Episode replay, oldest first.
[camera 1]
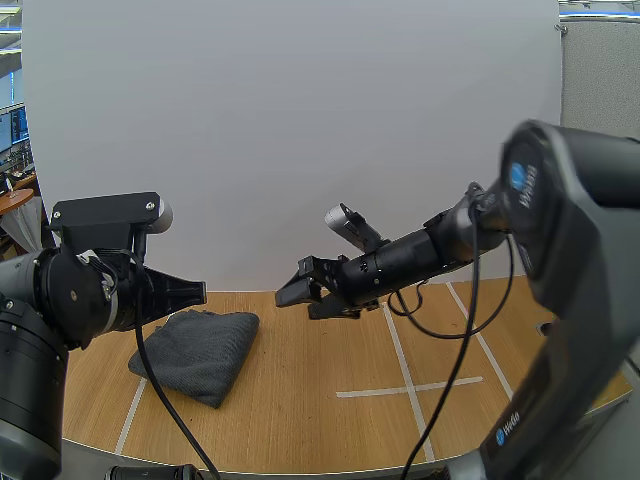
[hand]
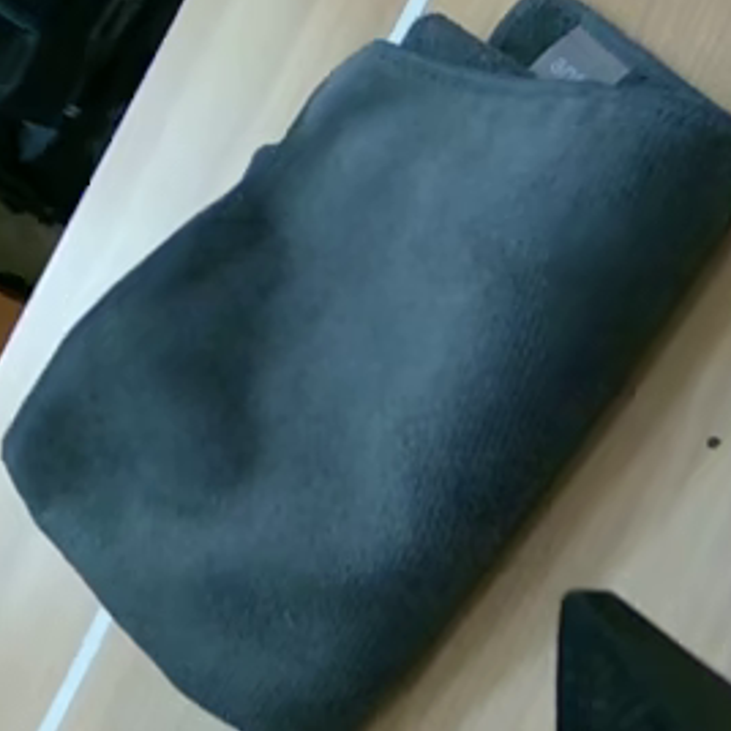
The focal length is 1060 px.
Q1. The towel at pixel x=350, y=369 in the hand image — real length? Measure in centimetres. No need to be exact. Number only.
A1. 23

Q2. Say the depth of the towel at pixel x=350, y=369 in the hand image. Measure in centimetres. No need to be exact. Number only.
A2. 31

